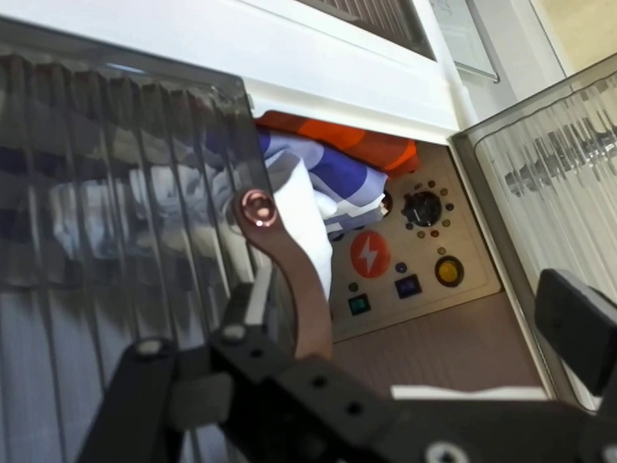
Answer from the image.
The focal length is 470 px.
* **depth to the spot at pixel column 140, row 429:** 0.086 metres
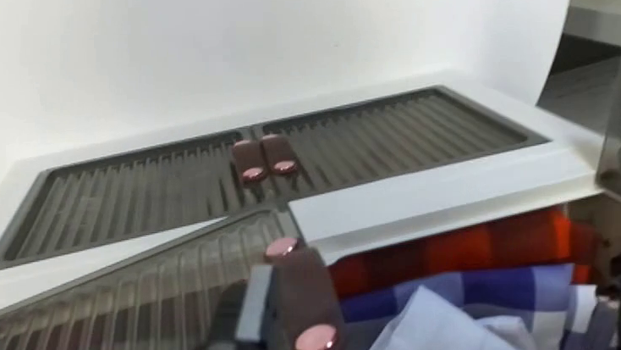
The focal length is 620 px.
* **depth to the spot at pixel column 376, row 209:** 0.411 metres
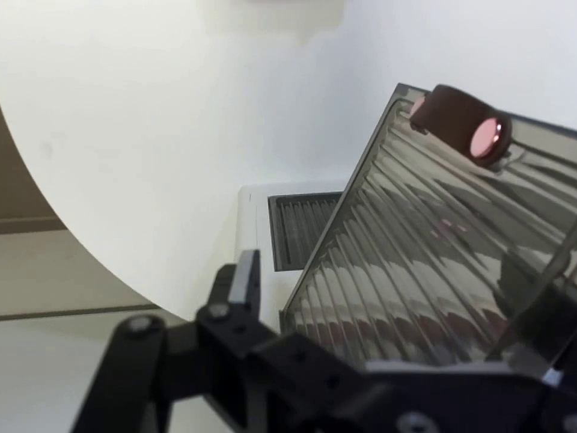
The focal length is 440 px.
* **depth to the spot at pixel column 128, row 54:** 0.596 metres
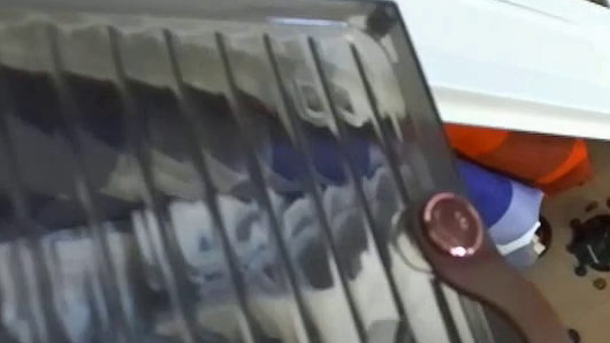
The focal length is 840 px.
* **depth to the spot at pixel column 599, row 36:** 0.383 metres
